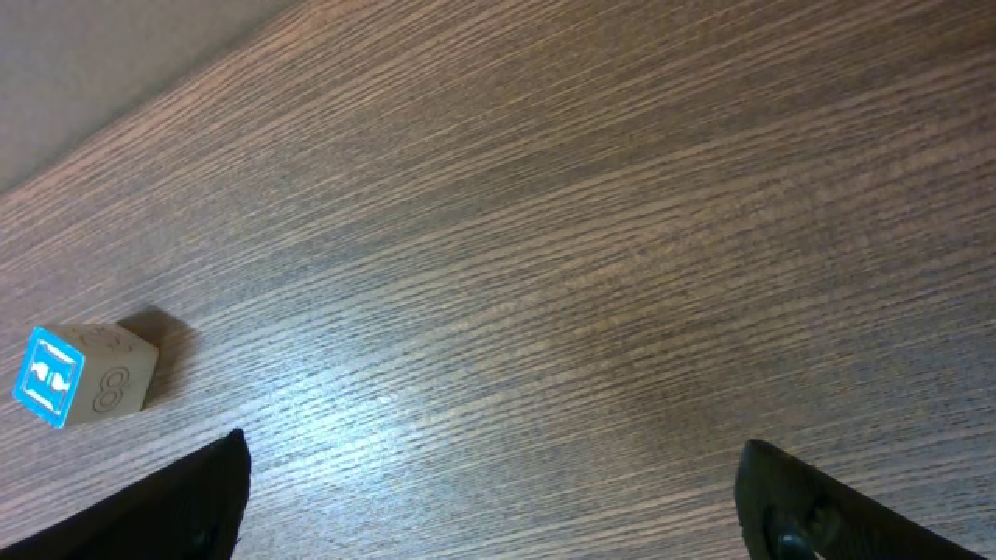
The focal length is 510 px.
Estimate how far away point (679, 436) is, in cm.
15.0
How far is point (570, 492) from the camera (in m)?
0.16
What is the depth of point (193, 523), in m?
0.08
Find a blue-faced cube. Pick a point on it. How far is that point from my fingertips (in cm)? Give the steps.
Where the fingertips would meet: pixel (492, 463), depth: about 9.5 cm
Blue-faced cube: pixel (86, 374), depth: about 17.7 cm
Ahead = object depth - fingertip depth = 17.7 - 9.5 = 8.2 cm
Right of the fingertips: about -14.4 cm
Down from the fingertips: about -0.1 cm
Distance = sqrt(ahead^2 + right^2 + down^2) = sqrt(8.2^2 + (-14.4)^2 + (-0.1)^2) = 16.6 cm
